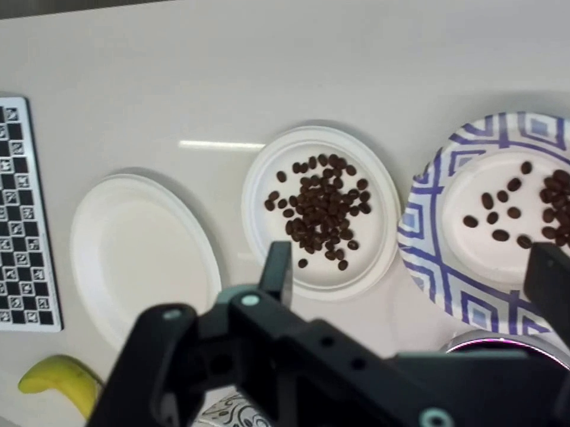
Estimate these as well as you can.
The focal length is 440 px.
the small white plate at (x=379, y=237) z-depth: 35.2cm.
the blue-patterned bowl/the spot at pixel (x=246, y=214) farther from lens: The spot at pixel (x=246, y=214).
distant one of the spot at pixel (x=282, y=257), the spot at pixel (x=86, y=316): The spot at pixel (x=86, y=316).
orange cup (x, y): No orange cup in view.
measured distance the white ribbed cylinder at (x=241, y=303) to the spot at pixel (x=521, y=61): Not in the image.
